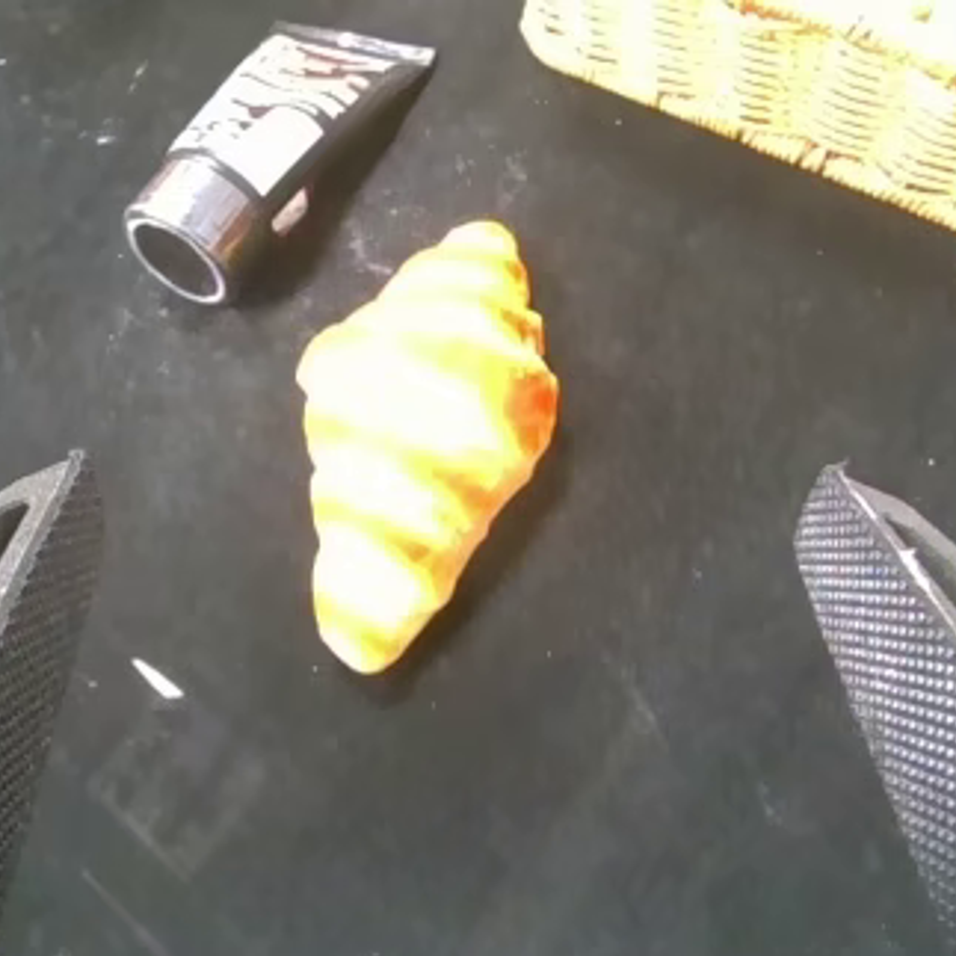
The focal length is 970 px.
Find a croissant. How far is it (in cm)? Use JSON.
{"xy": [430, 430], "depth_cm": 28.7}
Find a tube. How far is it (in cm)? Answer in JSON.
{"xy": [267, 149], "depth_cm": 34.3}
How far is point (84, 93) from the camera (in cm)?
42.3
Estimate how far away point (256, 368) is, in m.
0.358
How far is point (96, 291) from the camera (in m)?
0.389
